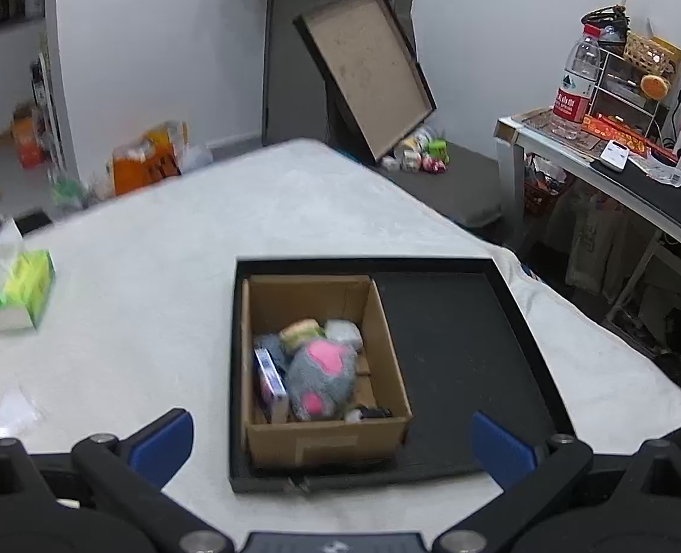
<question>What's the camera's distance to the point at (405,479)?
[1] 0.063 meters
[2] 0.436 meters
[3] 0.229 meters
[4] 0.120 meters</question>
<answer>2</answer>
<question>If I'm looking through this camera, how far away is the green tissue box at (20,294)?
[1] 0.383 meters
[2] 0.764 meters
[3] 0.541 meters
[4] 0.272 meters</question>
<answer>3</answer>
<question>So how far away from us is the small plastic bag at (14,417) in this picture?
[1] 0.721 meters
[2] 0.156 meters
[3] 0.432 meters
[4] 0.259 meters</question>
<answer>3</answer>
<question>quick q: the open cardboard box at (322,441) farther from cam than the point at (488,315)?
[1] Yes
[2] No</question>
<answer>2</answer>
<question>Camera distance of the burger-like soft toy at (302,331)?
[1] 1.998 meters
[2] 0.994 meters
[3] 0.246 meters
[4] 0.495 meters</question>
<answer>4</answer>
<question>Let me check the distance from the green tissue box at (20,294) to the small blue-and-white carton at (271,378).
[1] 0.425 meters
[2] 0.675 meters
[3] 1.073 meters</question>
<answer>1</answer>
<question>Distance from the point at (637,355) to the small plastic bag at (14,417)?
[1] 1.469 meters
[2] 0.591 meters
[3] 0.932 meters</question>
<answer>3</answer>
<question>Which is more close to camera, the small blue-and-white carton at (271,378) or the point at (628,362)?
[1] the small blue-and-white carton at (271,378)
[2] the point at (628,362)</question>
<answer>1</answer>
